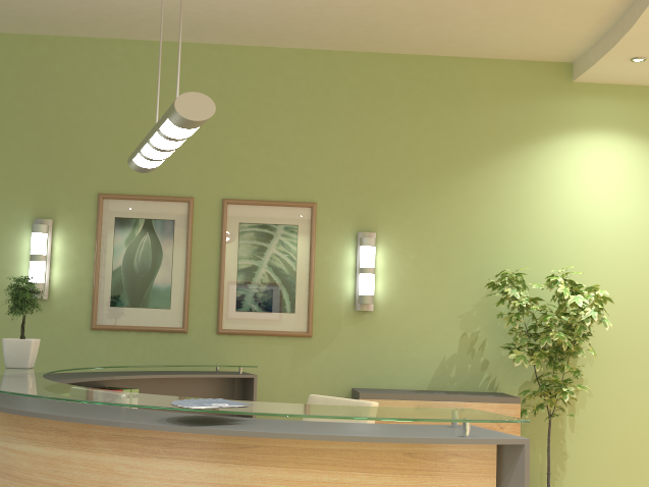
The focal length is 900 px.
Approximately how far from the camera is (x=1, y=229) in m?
6.52

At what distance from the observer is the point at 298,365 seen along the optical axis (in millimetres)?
6613

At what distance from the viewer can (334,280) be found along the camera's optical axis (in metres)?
6.69

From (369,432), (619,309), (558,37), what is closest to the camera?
(369,432)

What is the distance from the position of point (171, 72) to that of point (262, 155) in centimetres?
92

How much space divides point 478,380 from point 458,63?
240 cm

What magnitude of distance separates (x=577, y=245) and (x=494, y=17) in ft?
6.20

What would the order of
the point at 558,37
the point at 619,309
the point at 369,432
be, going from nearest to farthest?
the point at 369,432, the point at 558,37, the point at 619,309

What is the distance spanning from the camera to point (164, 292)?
658 cm

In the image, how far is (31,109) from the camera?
6.62 meters

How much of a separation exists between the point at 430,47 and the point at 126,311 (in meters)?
2.96

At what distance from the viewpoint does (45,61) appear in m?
6.65

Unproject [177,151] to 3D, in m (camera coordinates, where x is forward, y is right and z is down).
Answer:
(6.68, -1.09, -0.68)

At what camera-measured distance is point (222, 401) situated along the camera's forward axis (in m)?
3.18

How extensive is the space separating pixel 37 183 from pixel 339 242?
2.26m

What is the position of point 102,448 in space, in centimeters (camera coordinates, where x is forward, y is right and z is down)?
(309, -76, 71)

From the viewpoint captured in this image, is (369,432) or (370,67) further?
(370,67)

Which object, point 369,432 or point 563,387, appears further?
point 563,387

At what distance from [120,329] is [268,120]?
189cm

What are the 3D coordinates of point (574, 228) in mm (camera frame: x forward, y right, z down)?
(6878, 1887, -112)

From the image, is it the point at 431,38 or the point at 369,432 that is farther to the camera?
the point at 431,38

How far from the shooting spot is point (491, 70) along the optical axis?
22.7 feet

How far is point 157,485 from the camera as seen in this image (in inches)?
118
